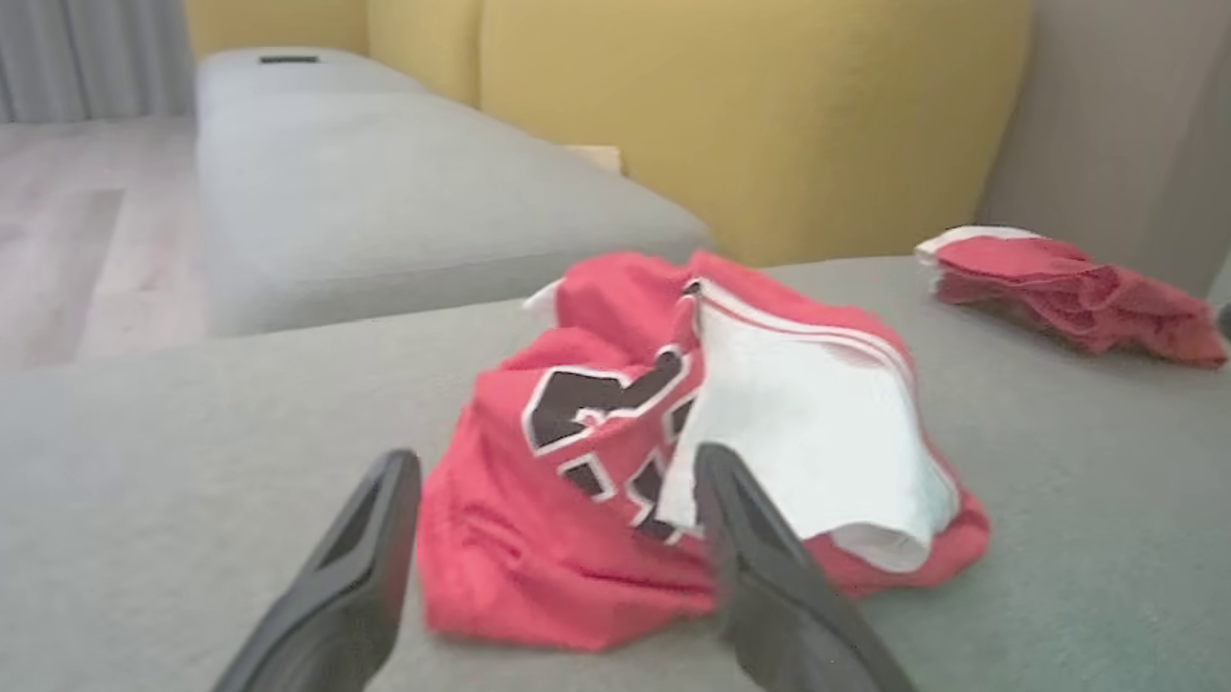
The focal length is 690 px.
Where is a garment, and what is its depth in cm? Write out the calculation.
Position in the image: (1092, 301)
Edges: (921, 242), (1224, 349)
Apparent size = √((1224 − 921)² + (349 − 242)²) = 321 px
Actual size ≈ 21.0 cm
Depth = focal length × actual size ÷ apparent size = 690 × 21.0 ÷ 321 = 45.1 cm
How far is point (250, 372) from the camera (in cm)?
38.2
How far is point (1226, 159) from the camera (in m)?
0.74
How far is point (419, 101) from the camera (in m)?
1.38
